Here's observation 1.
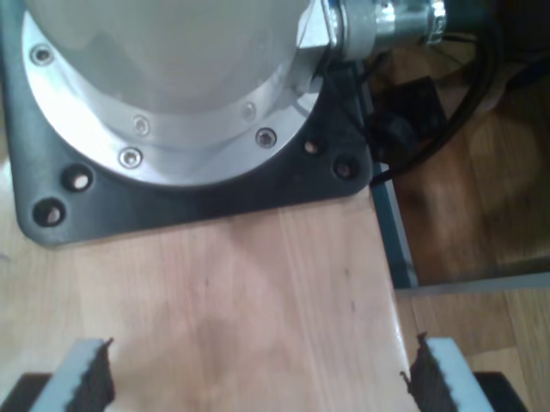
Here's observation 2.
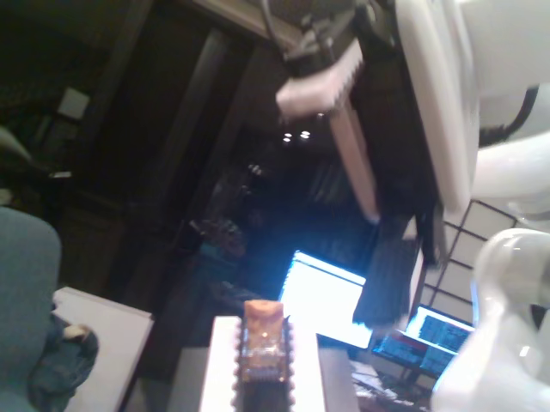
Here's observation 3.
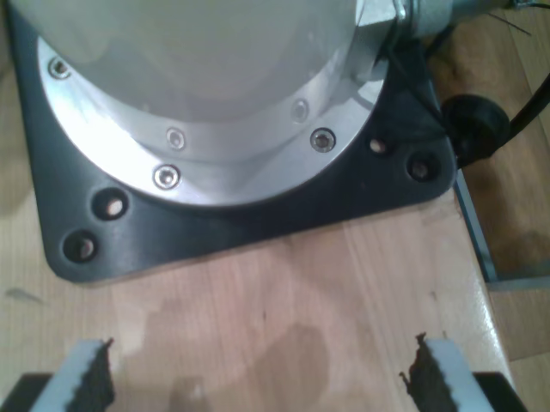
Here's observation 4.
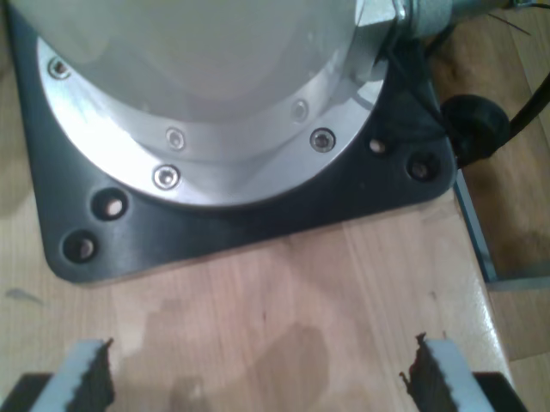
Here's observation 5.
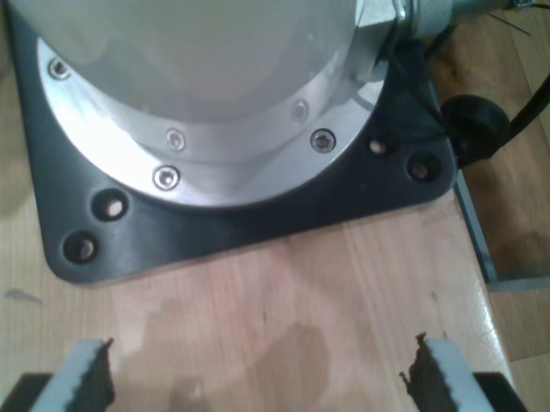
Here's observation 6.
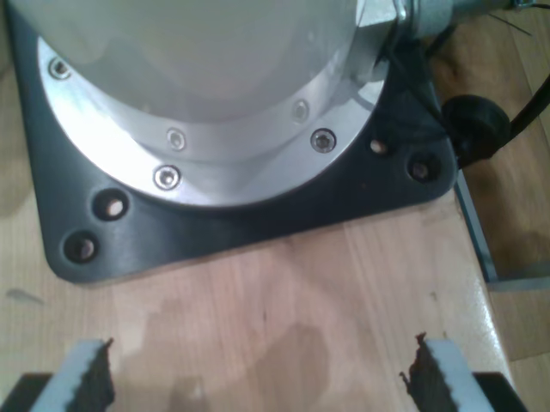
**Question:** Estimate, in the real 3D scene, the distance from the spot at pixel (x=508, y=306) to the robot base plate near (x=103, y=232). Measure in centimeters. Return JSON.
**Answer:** {"result_cm": 93.0}

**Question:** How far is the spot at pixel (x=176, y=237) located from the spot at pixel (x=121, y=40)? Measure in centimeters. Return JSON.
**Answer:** {"result_cm": 9.1}

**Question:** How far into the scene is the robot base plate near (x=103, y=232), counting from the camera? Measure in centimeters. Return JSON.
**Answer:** {"result_cm": 18.5}

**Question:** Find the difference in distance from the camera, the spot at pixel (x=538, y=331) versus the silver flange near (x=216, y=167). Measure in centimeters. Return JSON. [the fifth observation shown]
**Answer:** {"result_cm": 77.4}

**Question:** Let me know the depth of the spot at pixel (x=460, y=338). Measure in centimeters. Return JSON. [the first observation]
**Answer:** {"result_cm": 102.9}

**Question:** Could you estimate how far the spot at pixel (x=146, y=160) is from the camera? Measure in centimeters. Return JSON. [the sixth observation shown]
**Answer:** {"result_cm": 17.8}

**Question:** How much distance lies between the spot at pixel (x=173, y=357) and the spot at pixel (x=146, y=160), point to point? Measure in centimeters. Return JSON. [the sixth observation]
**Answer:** {"result_cm": 6.9}

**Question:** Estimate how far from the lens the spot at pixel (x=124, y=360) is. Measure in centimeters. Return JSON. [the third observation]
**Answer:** {"result_cm": 18.2}

